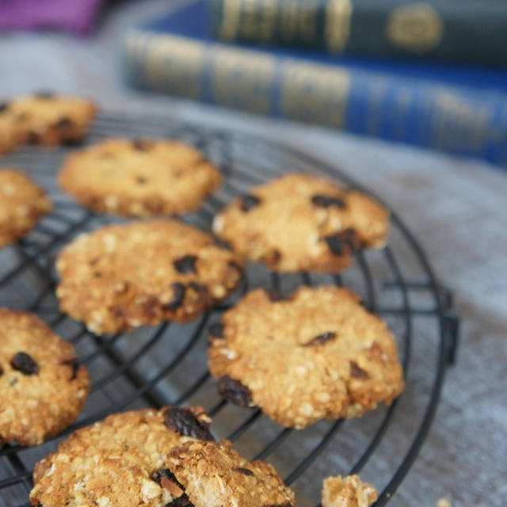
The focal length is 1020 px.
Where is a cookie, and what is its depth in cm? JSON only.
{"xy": [305, 356], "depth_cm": 36.1}
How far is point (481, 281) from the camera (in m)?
0.45
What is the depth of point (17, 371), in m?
0.36
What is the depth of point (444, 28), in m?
0.51
